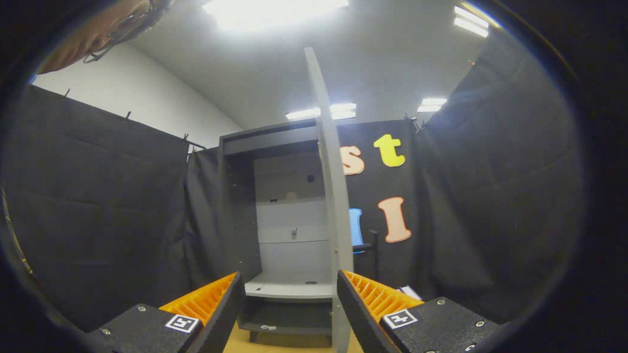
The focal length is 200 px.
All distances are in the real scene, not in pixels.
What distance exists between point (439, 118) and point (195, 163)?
67.64 inches

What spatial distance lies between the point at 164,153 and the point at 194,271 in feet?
3.188

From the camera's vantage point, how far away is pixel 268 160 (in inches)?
36.94

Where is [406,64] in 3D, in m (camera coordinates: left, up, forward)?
(-1.159, 1.571, 1.829)

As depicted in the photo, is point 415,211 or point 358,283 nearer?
point 358,283

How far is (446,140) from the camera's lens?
0.980m

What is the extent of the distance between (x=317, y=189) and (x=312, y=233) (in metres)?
0.222

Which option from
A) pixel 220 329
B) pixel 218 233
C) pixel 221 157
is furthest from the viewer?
pixel 218 233

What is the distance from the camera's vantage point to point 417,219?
3.393 ft

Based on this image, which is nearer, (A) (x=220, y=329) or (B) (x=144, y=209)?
(A) (x=220, y=329)

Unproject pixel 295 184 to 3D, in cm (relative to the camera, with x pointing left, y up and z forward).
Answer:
(8.1, -4.3, 88.6)

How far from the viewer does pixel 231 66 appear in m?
1.780

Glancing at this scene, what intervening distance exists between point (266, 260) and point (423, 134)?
128.7 cm

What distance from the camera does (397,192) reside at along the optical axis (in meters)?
1.125

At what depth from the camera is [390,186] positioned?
3.766ft

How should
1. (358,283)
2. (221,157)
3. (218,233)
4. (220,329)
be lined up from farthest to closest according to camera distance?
(218,233) > (221,157) > (358,283) > (220,329)

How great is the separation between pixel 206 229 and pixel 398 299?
1244 mm

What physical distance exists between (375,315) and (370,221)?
109.0cm

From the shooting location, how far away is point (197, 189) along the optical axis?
1.170 meters

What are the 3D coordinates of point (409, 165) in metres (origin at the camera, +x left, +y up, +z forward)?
(-0.616, 0.093, 1.164)

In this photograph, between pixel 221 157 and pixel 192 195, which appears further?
pixel 192 195

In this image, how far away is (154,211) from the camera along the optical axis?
0.905m

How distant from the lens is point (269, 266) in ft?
2.591
